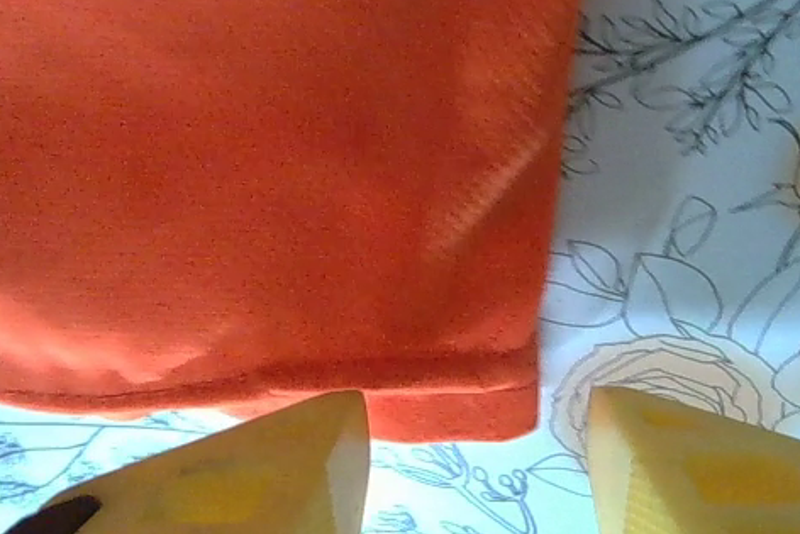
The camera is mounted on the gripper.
So is the flowered desk cover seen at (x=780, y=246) left of the fingers, or right of them?
a) right
b) left
a
hand lined up w/ the orange cloth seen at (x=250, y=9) to within 26 mm?
a) Yes
b) No
b
Estimate the distance between the camera and the flowered desk cover.
a) 45 mm
b) 218 mm
c) 478 mm
d) 99 mm
d
